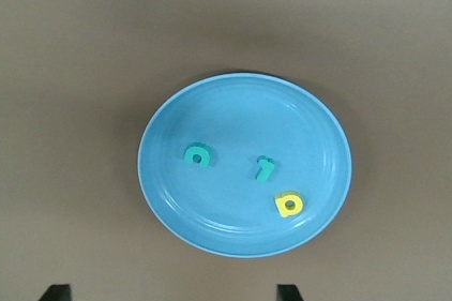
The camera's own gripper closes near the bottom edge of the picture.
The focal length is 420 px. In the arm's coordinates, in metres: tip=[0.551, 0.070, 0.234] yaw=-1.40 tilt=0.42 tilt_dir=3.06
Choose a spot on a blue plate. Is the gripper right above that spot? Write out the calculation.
Blue plate: at (245, 159)
Spot straight below the gripper: (216, 88)
Error right in the picture ≈ 0.028 m
Error up in the picture ≈ -0.074 m
Picture right, in the arm's axes = (cos(yaw), sin(yaw)) = (cos(-1.40), sin(-1.40)) = (0.170, -0.985)
Picture up, in the arm's axes = (-sin(yaw), cos(yaw)) = (0.985, 0.170)
Move = error right × picture right + error up × picture up = 0.028 × (0.170, -0.985) + (-0.074) × (0.985, 0.170) = (-0.068, -0.040) m
Target = tip + move = (0.551, 0.070) + (-0.068, -0.040) = (0.483, 0.030) m
Length of the move = √((-0.068)² + (-0.040)²) = 0.079 m
Lined up (within 0.02 m)? 0.079 ≥ 0.02, so no
